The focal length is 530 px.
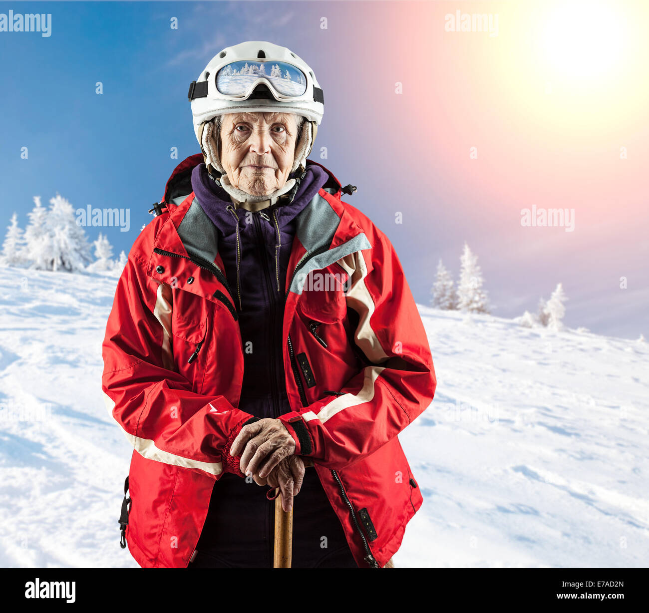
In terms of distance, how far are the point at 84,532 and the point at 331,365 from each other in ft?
10.1

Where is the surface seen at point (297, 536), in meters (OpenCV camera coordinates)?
(-0.11, 0.97, 2.22)

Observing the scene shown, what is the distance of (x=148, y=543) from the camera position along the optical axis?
220cm

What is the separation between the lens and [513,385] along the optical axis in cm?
863

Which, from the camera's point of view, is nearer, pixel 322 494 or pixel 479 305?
pixel 322 494

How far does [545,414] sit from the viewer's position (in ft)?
24.7

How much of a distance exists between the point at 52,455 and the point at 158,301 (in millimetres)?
4104

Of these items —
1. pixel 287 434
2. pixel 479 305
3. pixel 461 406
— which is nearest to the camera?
pixel 287 434

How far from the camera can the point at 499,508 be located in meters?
5.02

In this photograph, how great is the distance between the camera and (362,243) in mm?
2238

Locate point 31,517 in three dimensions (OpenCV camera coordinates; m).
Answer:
(-2.38, 1.72, 4.30)

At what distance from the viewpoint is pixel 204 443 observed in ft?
6.44

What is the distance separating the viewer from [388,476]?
228cm

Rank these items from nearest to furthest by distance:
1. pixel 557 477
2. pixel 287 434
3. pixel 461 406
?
pixel 287 434, pixel 557 477, pixel 461 406

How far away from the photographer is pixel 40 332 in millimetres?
9648

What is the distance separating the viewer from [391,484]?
229 centimetres

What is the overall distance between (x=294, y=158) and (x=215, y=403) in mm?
1100

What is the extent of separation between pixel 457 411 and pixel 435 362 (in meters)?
2.12

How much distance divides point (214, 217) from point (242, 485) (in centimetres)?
115

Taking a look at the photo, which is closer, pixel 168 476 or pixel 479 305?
pixel 168 476

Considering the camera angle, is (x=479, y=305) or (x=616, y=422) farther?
(x=479, y=305)

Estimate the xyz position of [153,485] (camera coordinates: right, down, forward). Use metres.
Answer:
(-0.71, 0.74, 2.19)

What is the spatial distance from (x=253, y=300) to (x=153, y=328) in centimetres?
44
